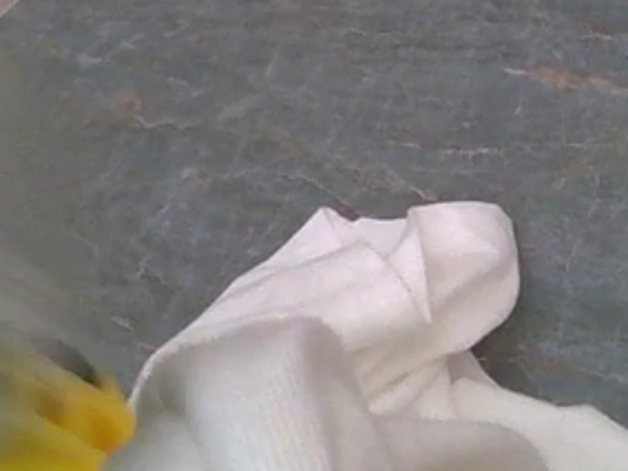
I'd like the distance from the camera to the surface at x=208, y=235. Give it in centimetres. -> 41.6 centimetres
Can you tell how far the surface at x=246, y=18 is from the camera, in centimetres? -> 50.3 centimetres
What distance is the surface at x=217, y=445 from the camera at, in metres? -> 0.066 metres
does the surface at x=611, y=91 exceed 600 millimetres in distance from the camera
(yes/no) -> no
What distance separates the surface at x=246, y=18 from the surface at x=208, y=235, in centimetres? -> 15.4 centimetres
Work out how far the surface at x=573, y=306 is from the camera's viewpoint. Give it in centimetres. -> 33.0 centimetres
